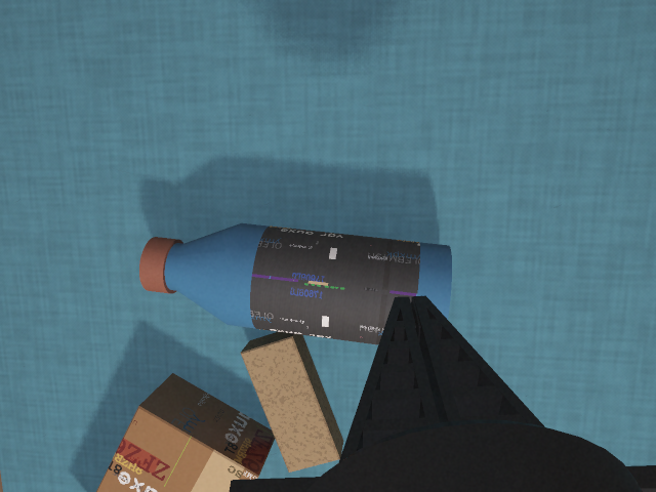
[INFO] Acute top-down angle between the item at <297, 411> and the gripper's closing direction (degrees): 72°
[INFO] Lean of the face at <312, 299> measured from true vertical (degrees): 89°
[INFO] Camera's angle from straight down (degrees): 13°
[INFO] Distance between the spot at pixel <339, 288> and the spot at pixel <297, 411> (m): 0.09 metres
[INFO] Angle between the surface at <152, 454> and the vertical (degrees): 90°
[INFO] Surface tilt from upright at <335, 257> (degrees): 45°
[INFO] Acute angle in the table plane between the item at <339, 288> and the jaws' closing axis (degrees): 8°
